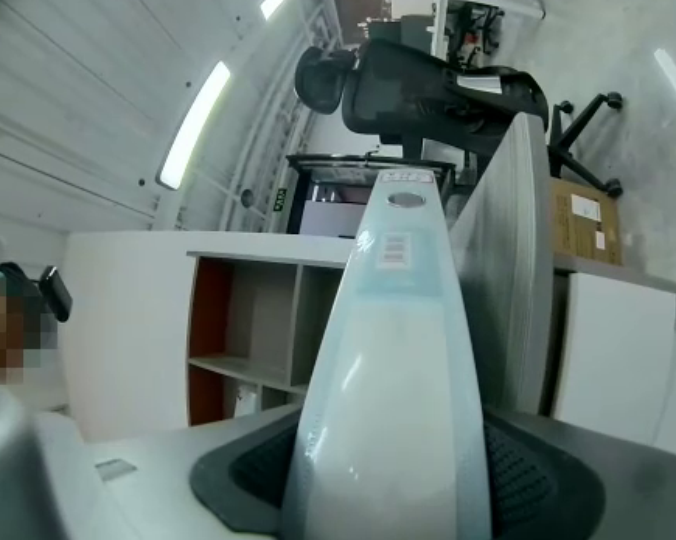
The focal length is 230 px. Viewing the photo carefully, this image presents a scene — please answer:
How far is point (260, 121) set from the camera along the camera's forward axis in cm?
270.4

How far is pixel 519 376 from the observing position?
8.0 cm

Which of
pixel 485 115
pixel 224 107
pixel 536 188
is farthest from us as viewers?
pixel 224 107

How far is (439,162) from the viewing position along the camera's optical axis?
103.32 inches

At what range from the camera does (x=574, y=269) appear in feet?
0.343

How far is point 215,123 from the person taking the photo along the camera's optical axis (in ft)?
7.357

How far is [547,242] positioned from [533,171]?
41 millimetres

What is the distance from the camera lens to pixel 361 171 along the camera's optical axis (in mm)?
3141

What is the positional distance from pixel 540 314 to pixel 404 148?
315.2 cm

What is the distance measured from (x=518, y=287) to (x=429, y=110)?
85.2 centimetres

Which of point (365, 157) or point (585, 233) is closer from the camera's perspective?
point (585, 233)

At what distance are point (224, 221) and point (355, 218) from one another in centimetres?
199.3

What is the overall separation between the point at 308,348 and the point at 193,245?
51.7cm

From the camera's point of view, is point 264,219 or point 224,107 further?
point 264,219

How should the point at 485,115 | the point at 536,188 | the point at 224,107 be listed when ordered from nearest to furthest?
the point at 536,188, the point at 485,115, the point at 224,107

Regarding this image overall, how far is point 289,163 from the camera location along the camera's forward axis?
3290mm

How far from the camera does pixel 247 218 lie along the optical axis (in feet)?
9.403

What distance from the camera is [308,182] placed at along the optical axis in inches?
150.02

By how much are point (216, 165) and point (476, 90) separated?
8.350 ft

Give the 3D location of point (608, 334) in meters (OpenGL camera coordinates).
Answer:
(0.169, -0.039, -0.084)

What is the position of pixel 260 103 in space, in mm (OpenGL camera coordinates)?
(-1079, 2127, -2762)

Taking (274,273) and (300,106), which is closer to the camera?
(274,273)

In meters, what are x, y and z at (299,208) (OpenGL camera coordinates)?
(-0.628, 0.968, -3.777)
